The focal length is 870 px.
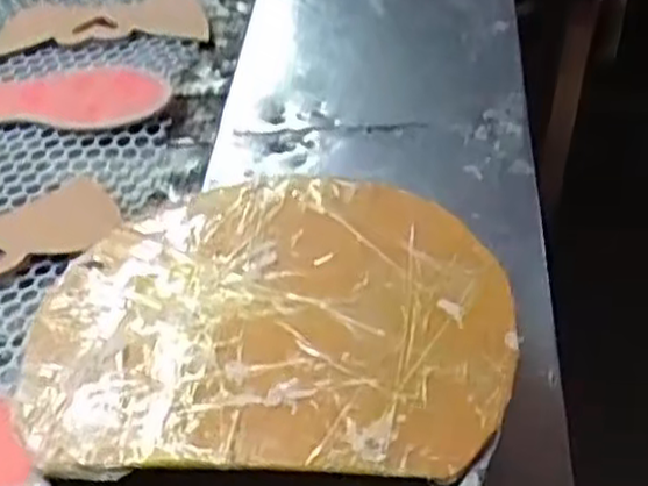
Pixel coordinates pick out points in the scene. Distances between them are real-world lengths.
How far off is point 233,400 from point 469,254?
0.146 metres

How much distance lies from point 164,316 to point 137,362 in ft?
0.102

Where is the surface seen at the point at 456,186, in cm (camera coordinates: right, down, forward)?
(9.5, -4.0, 61.7)

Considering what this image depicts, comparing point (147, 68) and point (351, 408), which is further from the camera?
point (147, 68)

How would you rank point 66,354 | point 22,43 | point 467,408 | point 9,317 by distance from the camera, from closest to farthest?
point 467,408, point 66,354, point 9,317, point 22,43

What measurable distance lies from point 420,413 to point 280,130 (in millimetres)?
340

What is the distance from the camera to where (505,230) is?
1.905 feet

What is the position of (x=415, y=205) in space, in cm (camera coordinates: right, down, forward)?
(5.2, -2.1, 48.9)

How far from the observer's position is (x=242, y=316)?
451 mm

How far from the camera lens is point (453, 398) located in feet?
1.313

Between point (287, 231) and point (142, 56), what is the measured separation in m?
0.380

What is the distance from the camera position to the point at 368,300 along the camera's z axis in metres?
0.445

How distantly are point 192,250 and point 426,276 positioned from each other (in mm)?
133

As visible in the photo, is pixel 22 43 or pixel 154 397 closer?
pixel 154 397

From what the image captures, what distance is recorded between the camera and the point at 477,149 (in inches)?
24.78

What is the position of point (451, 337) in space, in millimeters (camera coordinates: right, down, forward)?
(63, 47, 427)

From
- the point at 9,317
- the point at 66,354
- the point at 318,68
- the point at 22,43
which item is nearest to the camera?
the point at 66,354

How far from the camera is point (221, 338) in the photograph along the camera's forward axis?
44.2 centimetres

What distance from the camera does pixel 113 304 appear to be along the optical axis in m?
0.468

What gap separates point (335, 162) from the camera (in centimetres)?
65.7

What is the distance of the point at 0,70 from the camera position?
0.831 m

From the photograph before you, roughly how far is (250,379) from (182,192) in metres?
0.293

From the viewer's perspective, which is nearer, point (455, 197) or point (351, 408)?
point (351, 408)
